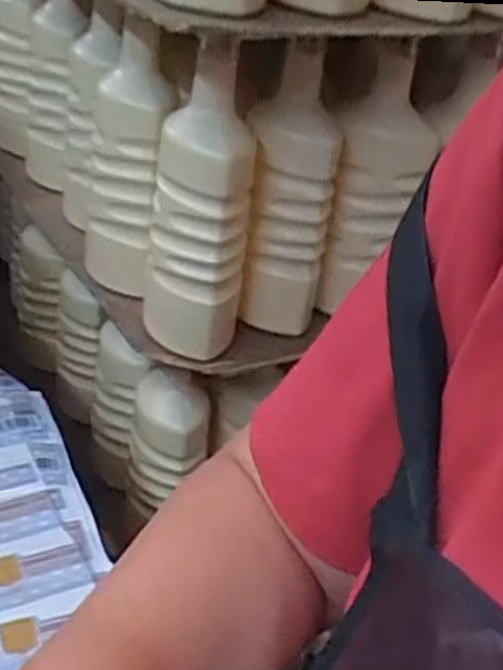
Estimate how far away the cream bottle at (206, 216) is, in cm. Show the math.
Edge pixels: (218, 35), (186, 358)
True span ~ 25.1 cm
Span in pixels = sqrt((218 - 186)**2 + (358 - 35)**2) = 325 px
Focal length ~ 810 px
Depth = focal length * true span / span in pixels = 810 * 25.1 / 325 = 62.6 cm
